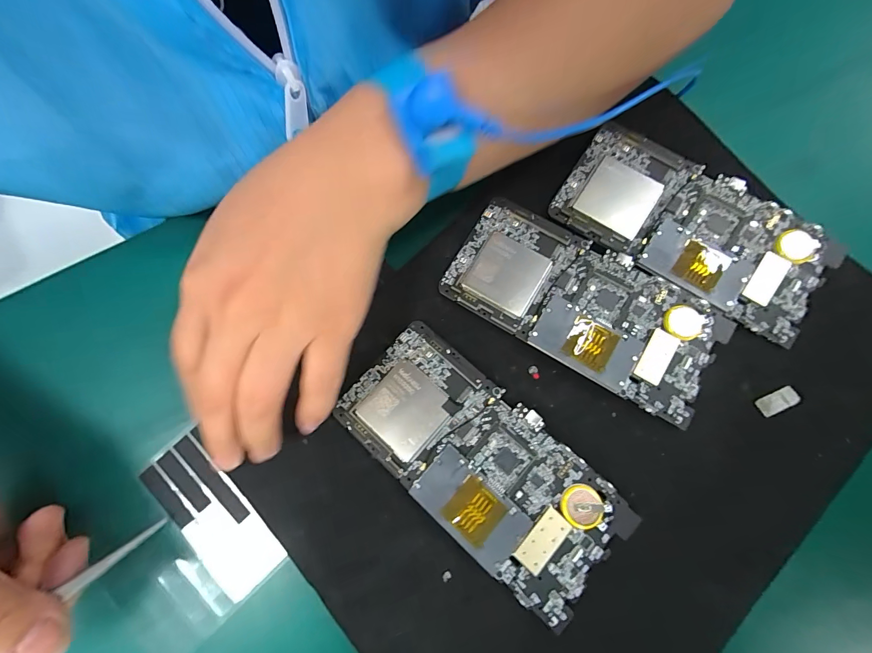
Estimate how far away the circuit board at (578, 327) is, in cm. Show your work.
Opposite edges: (468, 236), (701, 372)
True size ~ 15.5 cm
Size in pixels = sqrt((701 - 468)**2 + (372 - 236)**2) = 270 px
Focal length ~ 370 px
Distance from the camera = focal length * true size / size in pixels = 370 * 15.5 / 270 = 21.2 cm
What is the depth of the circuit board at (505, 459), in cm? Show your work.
Opposite edges: (362, 375), (583, 590)
True size ~ 16.4 cm
Size in pixels = sqrt((583 - 362)**2 + (590 - 375)**2) = 308 px
Distance from the camera = focal length * true size / size in pixels = 370 * 16.4 / 308 = 19.7 cm
